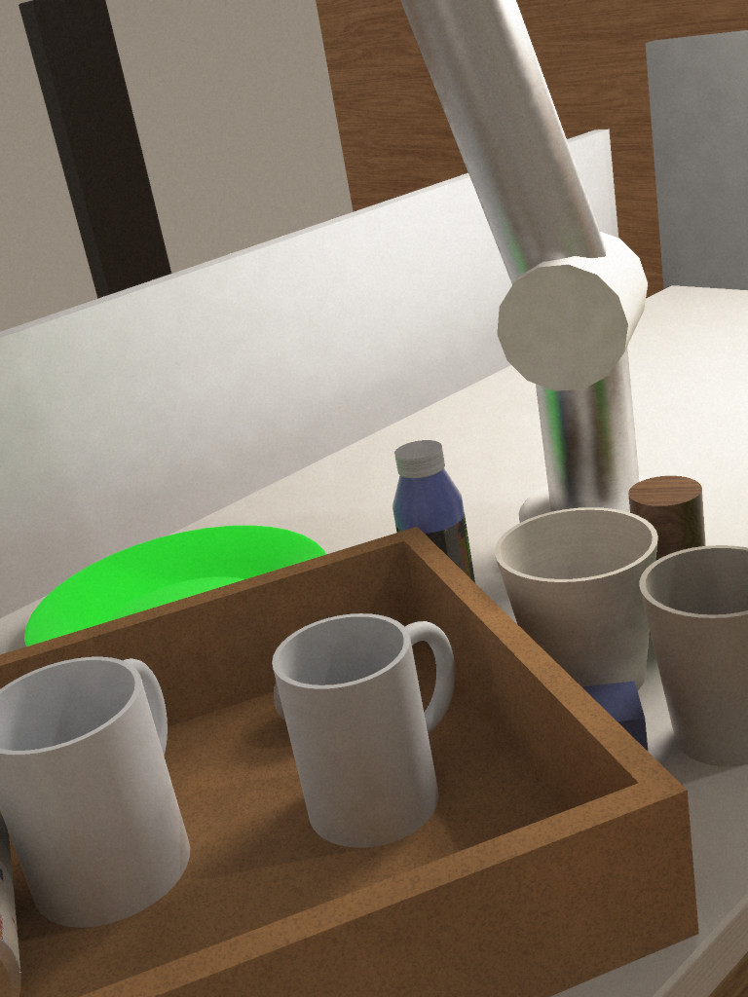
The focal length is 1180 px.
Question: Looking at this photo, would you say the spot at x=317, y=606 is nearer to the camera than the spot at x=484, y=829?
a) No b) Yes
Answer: a) No

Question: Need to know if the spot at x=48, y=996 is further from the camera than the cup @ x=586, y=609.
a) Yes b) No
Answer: b) No

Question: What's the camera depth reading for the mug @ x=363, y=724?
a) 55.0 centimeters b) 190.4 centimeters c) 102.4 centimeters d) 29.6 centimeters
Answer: a) 55.0 centimeters

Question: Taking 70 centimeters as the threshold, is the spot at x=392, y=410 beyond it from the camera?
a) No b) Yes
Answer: b) Yes

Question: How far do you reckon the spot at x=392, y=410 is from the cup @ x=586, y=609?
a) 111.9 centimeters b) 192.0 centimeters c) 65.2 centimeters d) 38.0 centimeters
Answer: c) 65.2 centimeters

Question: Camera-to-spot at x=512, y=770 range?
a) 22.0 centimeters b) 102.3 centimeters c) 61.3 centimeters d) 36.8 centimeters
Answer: c) 61.3 centimeters

